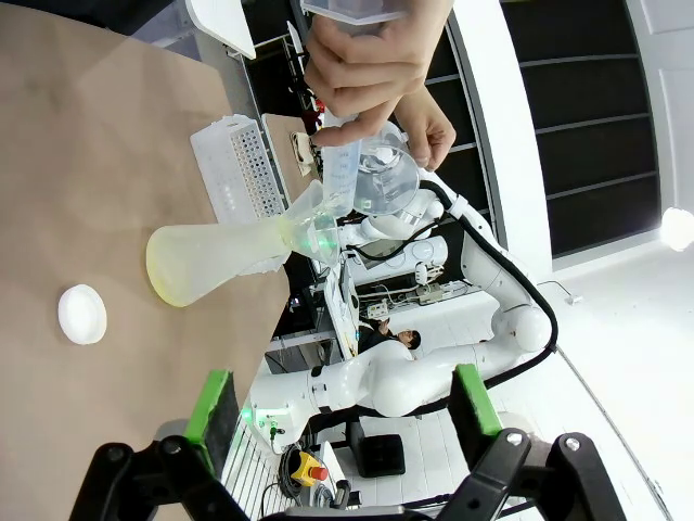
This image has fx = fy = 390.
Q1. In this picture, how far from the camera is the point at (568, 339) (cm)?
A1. 364.7

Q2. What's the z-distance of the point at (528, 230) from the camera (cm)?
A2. 466.9

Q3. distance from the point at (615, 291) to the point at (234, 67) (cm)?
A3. 524.7

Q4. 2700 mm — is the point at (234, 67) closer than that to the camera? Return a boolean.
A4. false

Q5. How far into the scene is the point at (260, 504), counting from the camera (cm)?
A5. 77.7

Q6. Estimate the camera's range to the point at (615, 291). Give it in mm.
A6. 4011

